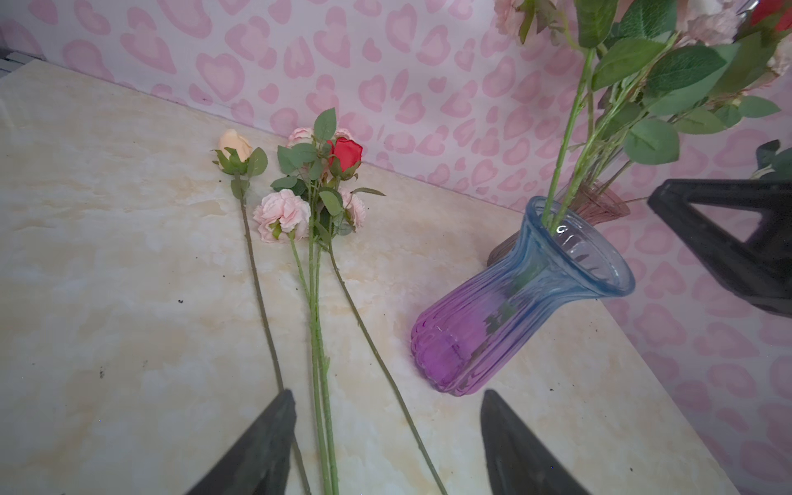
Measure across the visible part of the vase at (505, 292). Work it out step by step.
True span: about 22.8 cm
Edges: (412, 352), (599, 234)
Span in the image = sqrt((599 - 412)^2 + (352 - 234)^2) = 221 px
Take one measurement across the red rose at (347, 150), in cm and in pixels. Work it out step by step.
True span: about 4.5 cm
Edges: (339, 137), (355, 163)
Span in the image = sqrt((355 - 339)^2 + (163 - 137)^2) = 31 px
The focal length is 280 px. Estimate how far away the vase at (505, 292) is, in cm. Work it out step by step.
Distance from the camera = focal length * true span / span in the image = 280 * 22.8 / 221 = 28.9 cm
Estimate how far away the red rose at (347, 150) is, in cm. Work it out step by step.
Distance from the camera = focal length * true span / span in the image = 280 * 4.5 / 31 = 40.6 cm
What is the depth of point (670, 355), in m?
0.598
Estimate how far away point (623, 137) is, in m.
0.231
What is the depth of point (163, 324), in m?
0.261
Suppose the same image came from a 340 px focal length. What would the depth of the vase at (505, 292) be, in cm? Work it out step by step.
Distance from the camera = focal length * true span / span in the image = 340 * 22.8 / 221 = 35.1 cm
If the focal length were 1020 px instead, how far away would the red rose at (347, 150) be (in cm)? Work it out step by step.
Distance from the camera = focal length * true span / span in the image = 1020 * 4.5 / 31 = 148.1 cm
